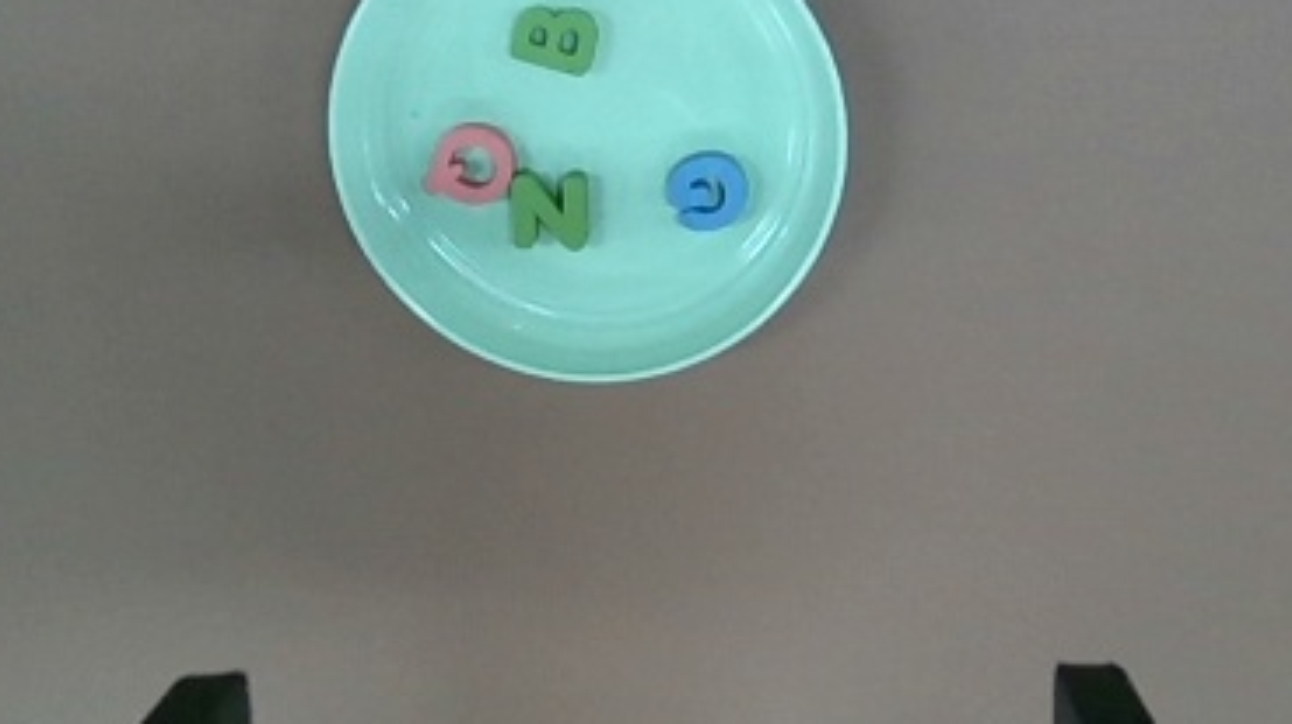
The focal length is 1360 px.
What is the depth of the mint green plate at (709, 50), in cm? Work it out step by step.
True span ≈ 19.7 cm
Edge pixels: (330, 131), (845, 131)
Span in pixels = 845 − 330 = 515 px
Depth = focal length × true span / span in pixels = 1360 × 19.7 / 515 = 52.0 cm
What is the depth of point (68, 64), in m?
0.54
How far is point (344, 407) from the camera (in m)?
0.58
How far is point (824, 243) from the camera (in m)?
0.53
